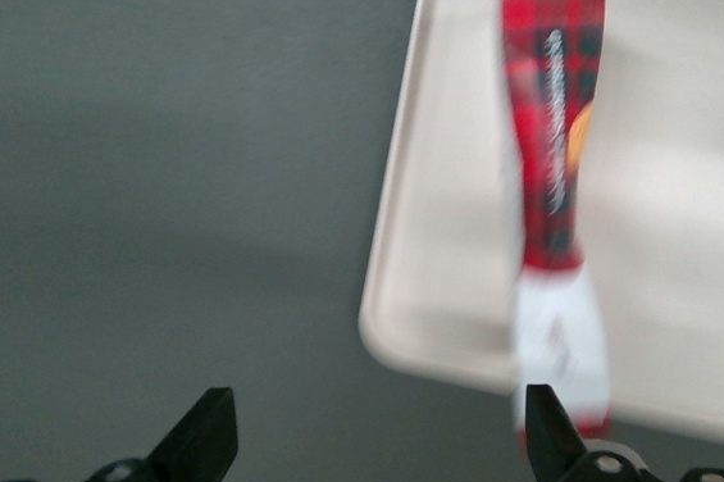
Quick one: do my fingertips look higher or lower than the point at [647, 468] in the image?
higher
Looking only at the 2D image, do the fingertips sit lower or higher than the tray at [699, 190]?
lower
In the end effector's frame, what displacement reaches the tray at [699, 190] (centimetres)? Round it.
18 right, 5 up and 13 forward
